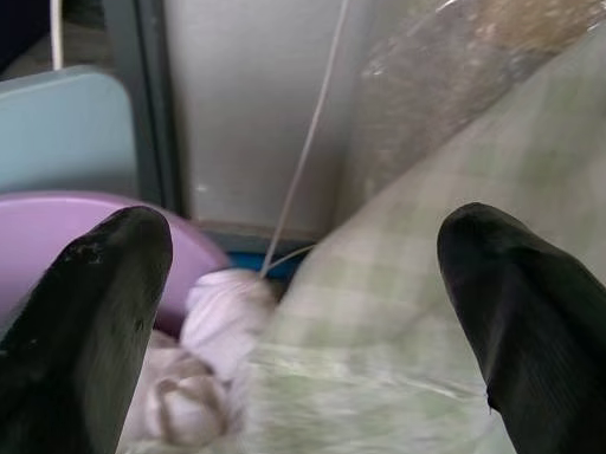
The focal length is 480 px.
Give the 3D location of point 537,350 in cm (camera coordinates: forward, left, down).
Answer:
(7.3, -3.5, 1.8)

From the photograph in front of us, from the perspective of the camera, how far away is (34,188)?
462 mm

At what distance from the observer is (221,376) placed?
333mm

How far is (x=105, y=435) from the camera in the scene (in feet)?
0.233

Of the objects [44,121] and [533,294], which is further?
[44,121]

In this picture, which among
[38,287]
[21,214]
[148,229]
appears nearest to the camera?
[38,287]

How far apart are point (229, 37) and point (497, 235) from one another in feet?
2.524

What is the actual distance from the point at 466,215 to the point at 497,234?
0.50 inches

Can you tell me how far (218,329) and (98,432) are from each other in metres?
0.291

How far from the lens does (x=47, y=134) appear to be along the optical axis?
1.490 ft

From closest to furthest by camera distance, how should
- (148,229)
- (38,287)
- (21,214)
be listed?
(38,287)
(148,229)
(21,214)

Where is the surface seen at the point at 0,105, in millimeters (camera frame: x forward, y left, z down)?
(422, 280, -112)

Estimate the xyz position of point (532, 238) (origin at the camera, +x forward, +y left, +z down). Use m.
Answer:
(0.082, -0.038, 0.002)

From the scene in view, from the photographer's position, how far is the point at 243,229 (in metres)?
0.954

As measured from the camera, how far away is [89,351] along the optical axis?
62mm

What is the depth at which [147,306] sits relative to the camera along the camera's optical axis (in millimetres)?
90

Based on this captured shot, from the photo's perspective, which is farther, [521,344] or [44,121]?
[44,121]

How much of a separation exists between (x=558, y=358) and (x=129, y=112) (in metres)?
0.517

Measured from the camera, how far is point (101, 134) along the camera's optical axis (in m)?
0.490

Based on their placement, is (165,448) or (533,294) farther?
(165,448)

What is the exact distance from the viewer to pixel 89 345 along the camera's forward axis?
62mm

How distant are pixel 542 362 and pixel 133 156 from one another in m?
0.517

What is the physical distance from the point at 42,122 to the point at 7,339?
462mm
